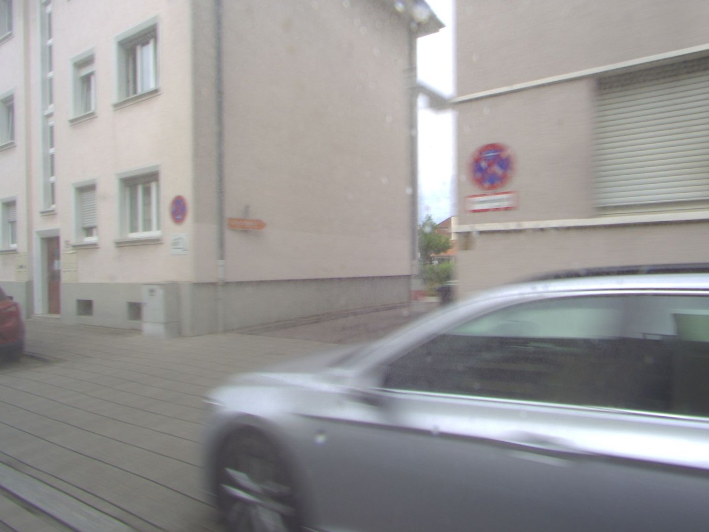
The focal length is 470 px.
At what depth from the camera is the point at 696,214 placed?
175 inches

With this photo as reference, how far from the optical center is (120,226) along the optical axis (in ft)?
37.7

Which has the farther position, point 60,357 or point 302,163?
point 302,163

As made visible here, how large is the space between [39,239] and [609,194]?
49.5 feet

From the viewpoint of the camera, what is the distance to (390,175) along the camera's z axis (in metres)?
15.8

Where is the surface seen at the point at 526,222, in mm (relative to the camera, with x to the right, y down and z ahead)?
(2072, -502, 5465)

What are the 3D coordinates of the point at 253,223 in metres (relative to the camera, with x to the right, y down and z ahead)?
(-2.27, -0.92, 10.75)

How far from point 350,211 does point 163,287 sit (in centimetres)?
597

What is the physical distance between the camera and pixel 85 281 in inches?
485

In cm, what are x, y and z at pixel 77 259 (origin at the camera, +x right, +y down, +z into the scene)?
(-708, -17, 1258)

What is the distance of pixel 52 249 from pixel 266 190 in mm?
7389

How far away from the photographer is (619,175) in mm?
5025

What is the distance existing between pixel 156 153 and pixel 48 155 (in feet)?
19.1

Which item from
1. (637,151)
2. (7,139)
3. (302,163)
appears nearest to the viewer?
(637,151)

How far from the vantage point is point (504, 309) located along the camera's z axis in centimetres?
185

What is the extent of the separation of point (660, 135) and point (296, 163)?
882 centimetres

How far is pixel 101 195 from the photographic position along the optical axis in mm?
11890

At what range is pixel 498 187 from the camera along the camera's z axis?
5.62m

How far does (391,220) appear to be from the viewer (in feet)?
51.7

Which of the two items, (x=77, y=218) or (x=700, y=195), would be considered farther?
(x=77, y=218)

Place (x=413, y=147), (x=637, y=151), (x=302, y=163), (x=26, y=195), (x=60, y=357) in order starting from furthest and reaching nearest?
(x=26, y=195) → (x=302, y=163) → (x=60, y=357) → (x=637, y=151) → (x=413, y=147)

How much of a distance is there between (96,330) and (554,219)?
10.2 meters

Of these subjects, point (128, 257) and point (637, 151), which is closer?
point (637, 151)
